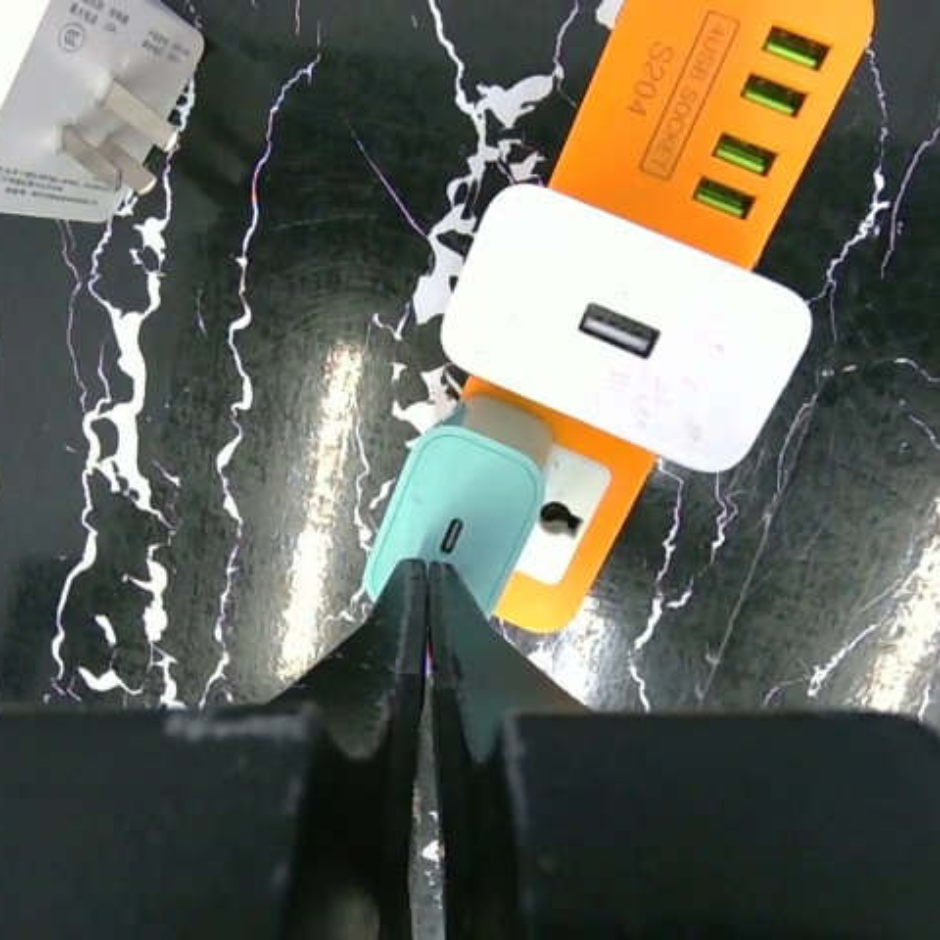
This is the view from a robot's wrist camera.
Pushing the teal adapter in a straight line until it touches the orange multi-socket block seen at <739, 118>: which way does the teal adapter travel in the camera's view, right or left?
right

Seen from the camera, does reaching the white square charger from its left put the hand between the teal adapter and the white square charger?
yes

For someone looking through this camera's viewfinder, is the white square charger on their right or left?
right

